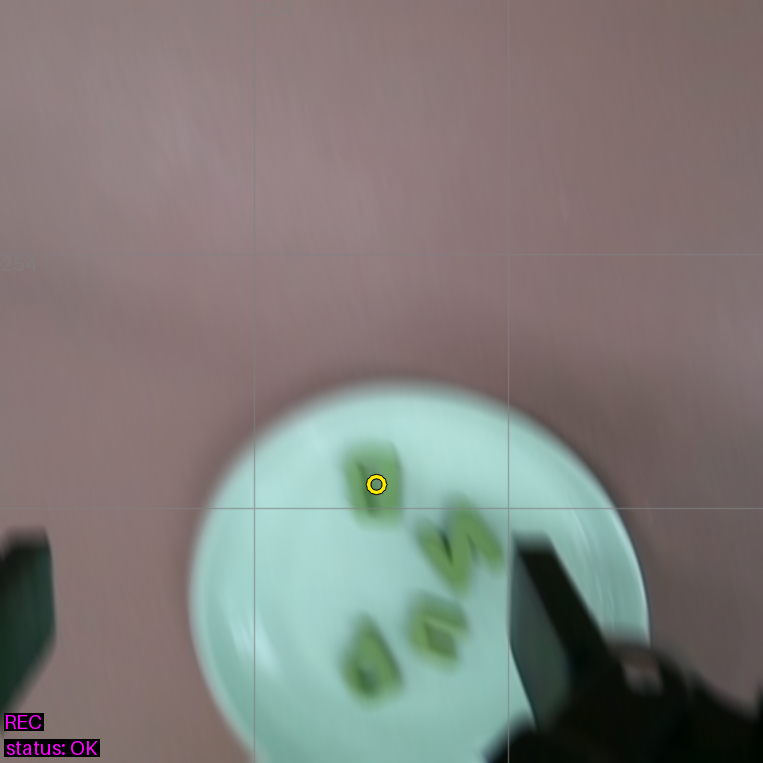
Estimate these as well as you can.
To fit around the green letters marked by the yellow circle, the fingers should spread 2.5 cm.
